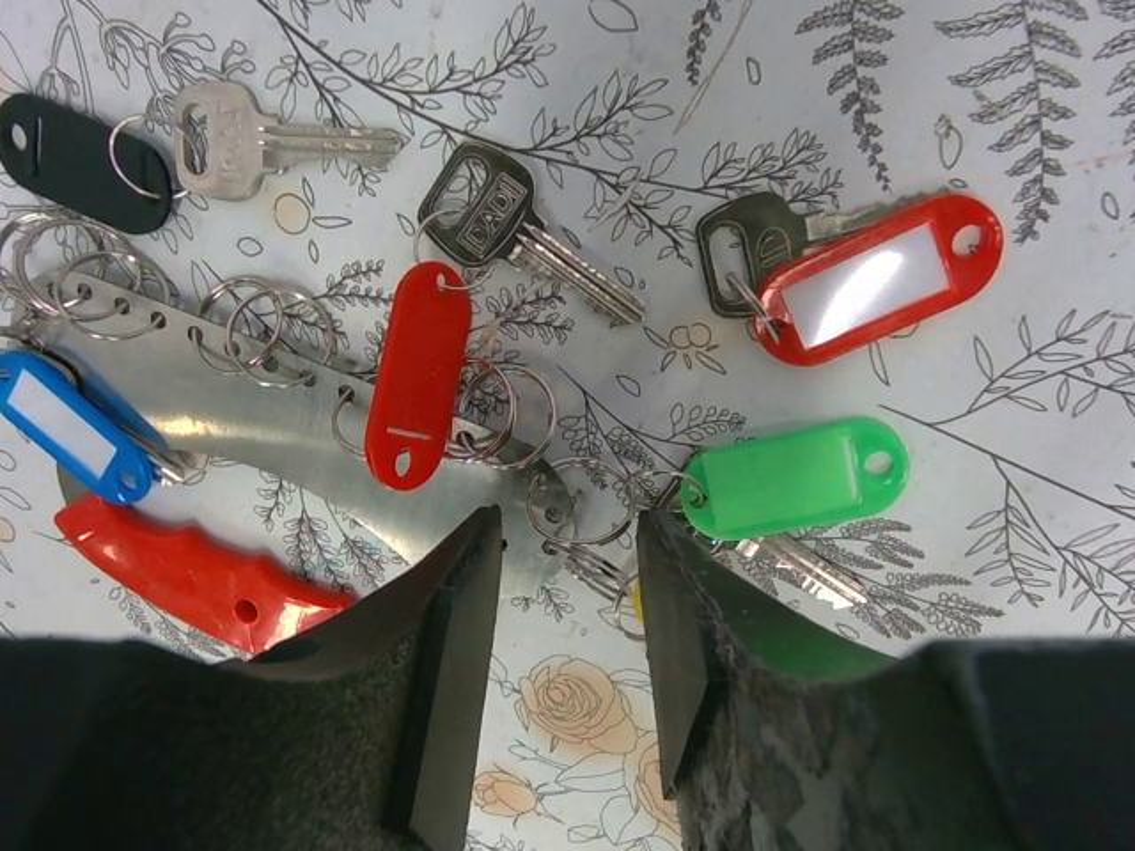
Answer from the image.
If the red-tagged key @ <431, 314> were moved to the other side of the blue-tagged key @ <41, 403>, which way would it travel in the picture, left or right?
left
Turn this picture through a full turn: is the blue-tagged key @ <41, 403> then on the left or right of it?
left
